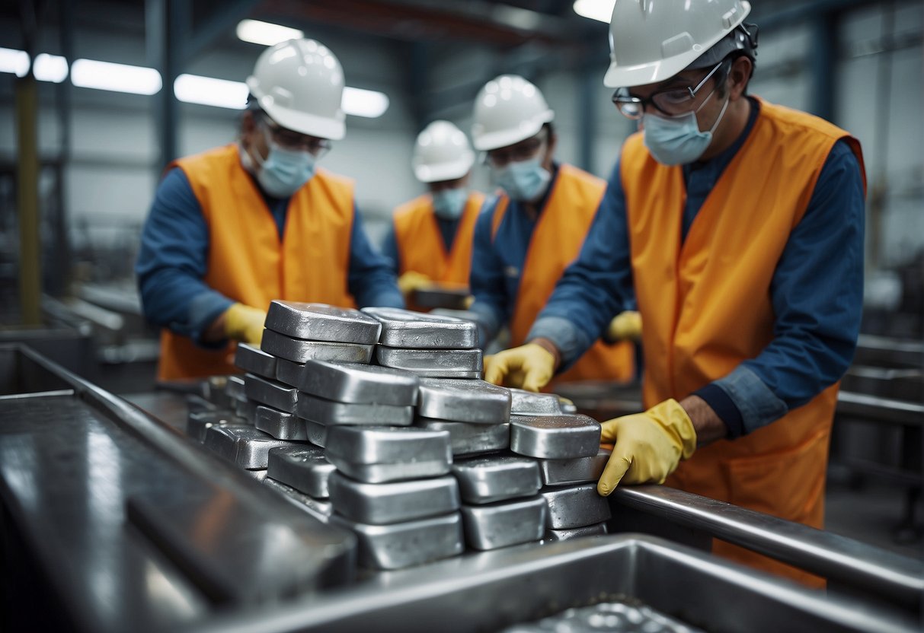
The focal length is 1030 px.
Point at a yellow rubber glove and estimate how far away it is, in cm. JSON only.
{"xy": [647, 446], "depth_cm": 149.3}
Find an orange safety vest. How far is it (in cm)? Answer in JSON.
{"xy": [732, 308], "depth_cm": 176.7}
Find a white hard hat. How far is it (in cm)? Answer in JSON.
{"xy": [300, 87], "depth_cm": 227.6}
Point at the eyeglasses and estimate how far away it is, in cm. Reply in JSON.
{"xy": [660, 99], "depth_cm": 181.1}
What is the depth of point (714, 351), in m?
1.81
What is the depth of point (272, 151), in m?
2.30
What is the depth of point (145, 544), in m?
1.16
